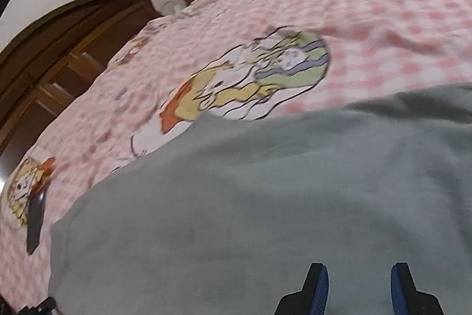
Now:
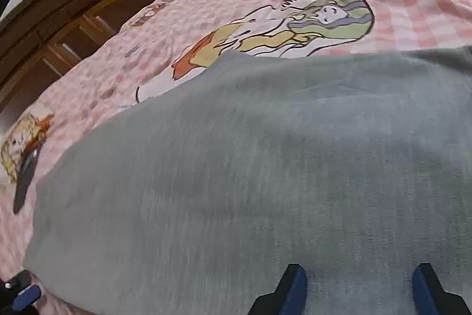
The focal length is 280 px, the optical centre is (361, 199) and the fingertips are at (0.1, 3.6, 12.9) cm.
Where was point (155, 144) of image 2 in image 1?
[154, 202]
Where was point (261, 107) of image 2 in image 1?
[232, 169]
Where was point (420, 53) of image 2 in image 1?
[357, 105]
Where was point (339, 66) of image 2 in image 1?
[291, 126]
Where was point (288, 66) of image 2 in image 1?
[251, 129]
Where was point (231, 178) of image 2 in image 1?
[215, 229]
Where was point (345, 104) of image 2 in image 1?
[295, 162]
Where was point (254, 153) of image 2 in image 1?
[229, 209]
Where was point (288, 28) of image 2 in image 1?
[254, 79]
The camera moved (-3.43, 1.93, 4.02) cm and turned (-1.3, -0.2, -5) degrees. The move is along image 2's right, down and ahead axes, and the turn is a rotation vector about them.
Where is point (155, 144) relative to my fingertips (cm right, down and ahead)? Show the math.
Match in image 1: (154, 202)
Lens distortion: too large to triangulate
Estimated depth ≈ 15.0 cm
Right of the camera ≈ -14.1 cm
Down from the camera ≈ -3.7 cm
Offset = (right, down, depth) - fingertips = (-14.1, -3.7, 15.0) - (0.1, 3.6, 12.9) = (-14.2, -7.3, 2.1) cm
Between the fingers? no
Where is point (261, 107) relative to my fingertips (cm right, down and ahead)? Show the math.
Match in image 1: (232, 169)
Lens distortion: too large to triangulate
Estimated depth ≈ 15.2 cm
Right of the camera ≈ -5.9 cm
Down from the camera ≈ -5.4 cm
Offset = (right, down, depth) - fingertips = (-5.9, -5.4, 15.2) - (0.1, 3.6, 12.9) = (-6.0, -9.0, 2.3) cm
Between the fingers? no
